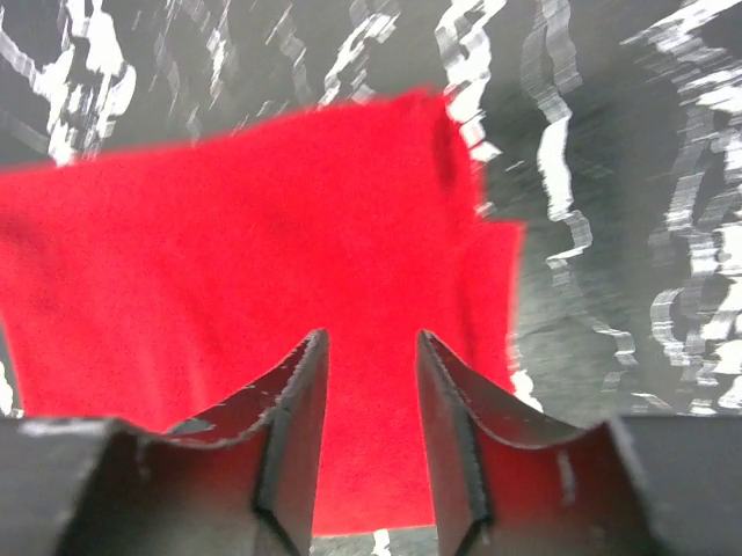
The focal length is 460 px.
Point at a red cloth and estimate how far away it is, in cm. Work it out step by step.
Position in the image: (168, 271)
Edges: (19, 378), (511, 293)
Size in pixels = √((511 - 19)² + (378 - 293)²) = 499 px
Actual size ≈ 28.7 cm
Distance from the camera = focal length · actual size / size in pixels = 460 · 28.7 / 499 = 26.5 cm
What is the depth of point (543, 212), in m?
0.233
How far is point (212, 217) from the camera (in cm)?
24.5
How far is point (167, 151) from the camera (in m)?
0.248
